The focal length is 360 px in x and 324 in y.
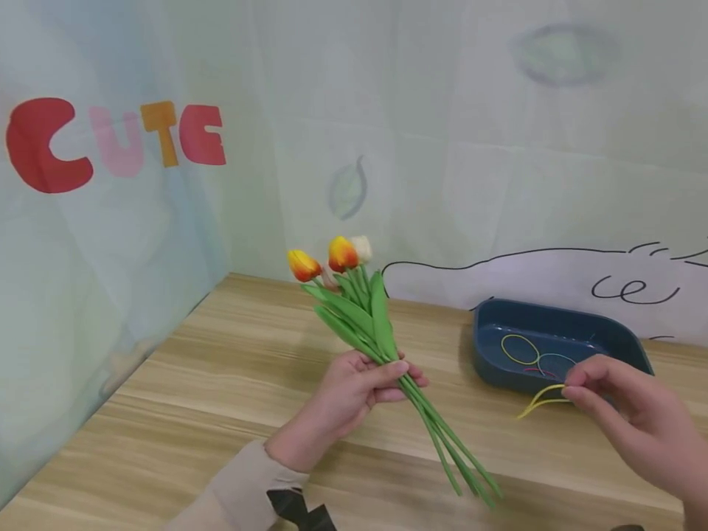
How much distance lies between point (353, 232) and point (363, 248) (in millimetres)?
185

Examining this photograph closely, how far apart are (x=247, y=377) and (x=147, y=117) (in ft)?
1.34

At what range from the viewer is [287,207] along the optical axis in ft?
2.04

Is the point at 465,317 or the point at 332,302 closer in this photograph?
the point at 332,302

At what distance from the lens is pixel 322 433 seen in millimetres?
331

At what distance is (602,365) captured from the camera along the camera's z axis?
0.27 metres

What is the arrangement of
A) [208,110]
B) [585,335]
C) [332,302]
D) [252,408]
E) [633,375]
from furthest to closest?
[585,335]
[208,110]
[252,408]
[332,302]
[633,375]

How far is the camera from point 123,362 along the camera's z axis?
0.52 m

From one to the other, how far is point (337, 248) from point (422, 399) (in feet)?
0.63

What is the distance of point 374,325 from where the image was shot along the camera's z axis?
374 mm

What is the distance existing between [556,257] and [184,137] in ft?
2.00

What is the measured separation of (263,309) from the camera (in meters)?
0.65

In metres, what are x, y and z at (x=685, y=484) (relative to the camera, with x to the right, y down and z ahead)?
(0.223, 0.164, 0.230)

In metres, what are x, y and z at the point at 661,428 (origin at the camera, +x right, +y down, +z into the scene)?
(0.214, 0.126, 0.239)

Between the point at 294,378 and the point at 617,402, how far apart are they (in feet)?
1.29

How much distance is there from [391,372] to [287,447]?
0.12 metres

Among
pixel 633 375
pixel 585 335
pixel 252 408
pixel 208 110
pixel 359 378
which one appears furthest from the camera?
pixel 585 335

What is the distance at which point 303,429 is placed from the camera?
0.32m

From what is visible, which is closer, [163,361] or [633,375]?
[633,375]

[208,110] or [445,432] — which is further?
[208,110]

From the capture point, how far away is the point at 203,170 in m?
0.60

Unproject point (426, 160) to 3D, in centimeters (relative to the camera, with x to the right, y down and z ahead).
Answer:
(10.5, -16.9, 51.8)

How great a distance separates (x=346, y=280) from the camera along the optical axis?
0.39 metres
